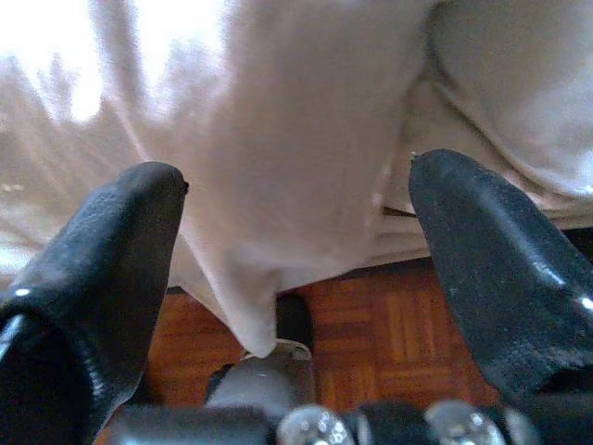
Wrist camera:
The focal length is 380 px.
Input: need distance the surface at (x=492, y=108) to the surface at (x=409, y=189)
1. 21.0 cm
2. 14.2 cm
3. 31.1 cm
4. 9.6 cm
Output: 2
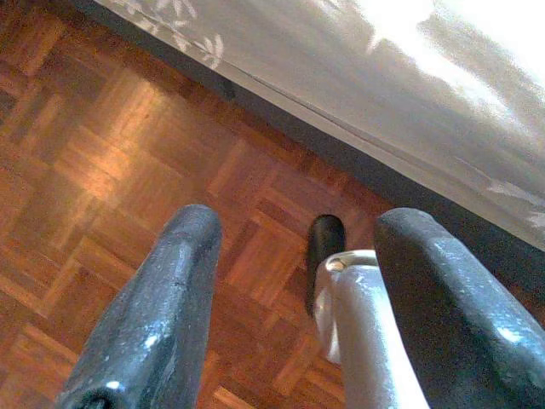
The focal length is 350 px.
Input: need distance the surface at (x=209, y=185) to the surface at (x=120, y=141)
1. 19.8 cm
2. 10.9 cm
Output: 1
